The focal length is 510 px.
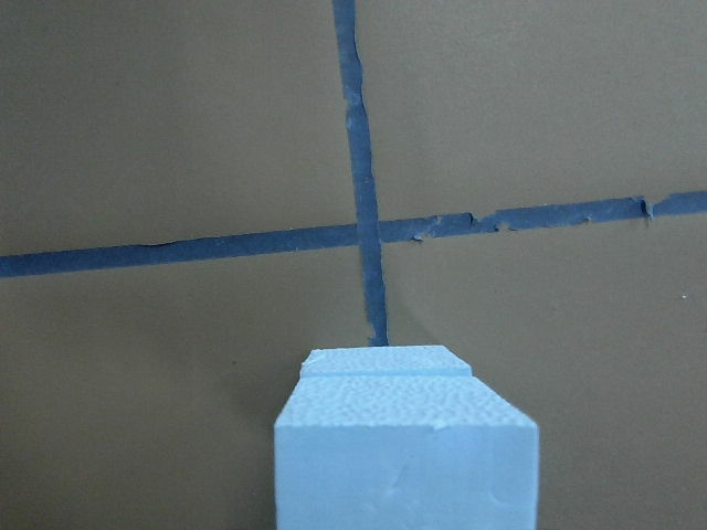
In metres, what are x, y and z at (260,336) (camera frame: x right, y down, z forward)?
(-0.043, 0.032, 0.236)

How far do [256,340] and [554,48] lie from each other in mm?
191

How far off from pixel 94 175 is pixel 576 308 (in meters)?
0.230

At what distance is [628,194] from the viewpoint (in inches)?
9.22

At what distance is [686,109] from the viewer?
23.3 cm

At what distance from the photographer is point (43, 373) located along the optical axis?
0.237 m

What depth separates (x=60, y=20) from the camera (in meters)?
0.235

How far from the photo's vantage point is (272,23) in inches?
9.22

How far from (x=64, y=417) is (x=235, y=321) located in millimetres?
92

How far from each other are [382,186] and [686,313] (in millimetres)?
151

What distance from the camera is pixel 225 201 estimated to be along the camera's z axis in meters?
0.236

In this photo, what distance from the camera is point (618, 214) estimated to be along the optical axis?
0.769ft

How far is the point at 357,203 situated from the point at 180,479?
0.498ft

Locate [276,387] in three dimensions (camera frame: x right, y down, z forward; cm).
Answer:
(-3.5, 5.5, 23.6)

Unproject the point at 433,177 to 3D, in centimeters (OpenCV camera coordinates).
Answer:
(3.7, -4.1, 23.5)

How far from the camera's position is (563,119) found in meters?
0.234

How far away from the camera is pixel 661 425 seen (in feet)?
0.773

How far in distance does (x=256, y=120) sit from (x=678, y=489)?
25.9cm
